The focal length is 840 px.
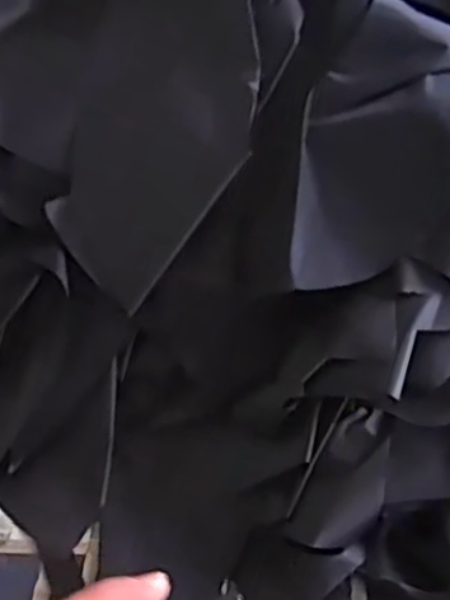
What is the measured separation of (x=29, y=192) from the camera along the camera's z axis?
59.9cm

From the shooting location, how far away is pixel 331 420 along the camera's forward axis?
1.685 ft

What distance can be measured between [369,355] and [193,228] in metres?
0.145

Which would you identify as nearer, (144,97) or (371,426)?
(371,426)

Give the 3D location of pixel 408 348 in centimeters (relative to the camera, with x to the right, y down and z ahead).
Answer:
(11.2, 3.0, 50.7)

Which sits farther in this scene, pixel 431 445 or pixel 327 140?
pixel 327 140

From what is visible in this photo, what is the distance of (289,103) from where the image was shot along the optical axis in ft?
1.854

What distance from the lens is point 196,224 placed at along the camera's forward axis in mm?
566

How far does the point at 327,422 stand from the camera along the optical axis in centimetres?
51.4

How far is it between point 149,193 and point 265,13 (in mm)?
145

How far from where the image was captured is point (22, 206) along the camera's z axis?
598 millimetres

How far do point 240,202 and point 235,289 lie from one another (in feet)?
0.181

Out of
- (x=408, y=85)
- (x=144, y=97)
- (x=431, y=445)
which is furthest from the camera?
(x=144, y=97)

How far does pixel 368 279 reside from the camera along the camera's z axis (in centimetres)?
52.1

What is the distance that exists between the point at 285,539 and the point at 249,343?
12.6cm

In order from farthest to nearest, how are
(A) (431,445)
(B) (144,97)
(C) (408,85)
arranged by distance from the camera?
(B) (144,97) > (C) (408,85) > (A) (431,445)

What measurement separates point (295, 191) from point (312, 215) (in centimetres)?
1.8

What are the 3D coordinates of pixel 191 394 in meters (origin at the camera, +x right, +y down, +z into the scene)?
(-0.022, 0.063, 0.551)

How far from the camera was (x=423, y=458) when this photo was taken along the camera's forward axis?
0.496 metres

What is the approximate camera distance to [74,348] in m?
0.573

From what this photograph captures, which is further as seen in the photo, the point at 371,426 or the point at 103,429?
the point at 103,429

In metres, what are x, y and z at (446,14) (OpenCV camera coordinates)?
(0.151, -0.190, 0.590)

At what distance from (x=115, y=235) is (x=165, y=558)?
0.706ft
